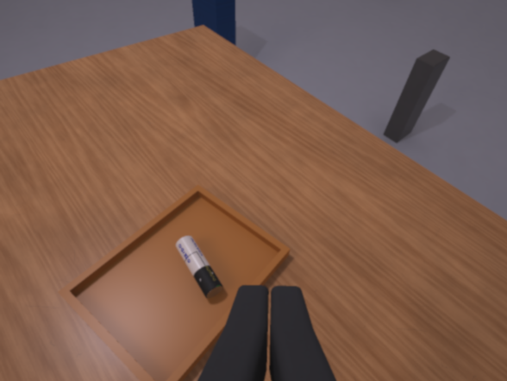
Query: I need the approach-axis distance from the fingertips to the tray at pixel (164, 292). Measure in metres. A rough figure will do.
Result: About 0.11 m.
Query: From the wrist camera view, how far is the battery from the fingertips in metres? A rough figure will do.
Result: The fingertips are 0.14 m from the battery.
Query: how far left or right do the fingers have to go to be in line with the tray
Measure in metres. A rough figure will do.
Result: From here, 0.08 m left.
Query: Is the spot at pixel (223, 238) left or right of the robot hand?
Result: Left, as far as I can tell.
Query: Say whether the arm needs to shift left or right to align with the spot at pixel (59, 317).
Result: Left, as far as I can tell.
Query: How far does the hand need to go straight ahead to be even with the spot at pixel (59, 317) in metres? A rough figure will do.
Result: Around 0.09 m to go.
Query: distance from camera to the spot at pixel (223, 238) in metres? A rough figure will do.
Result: Its depth is about 0.27 m.
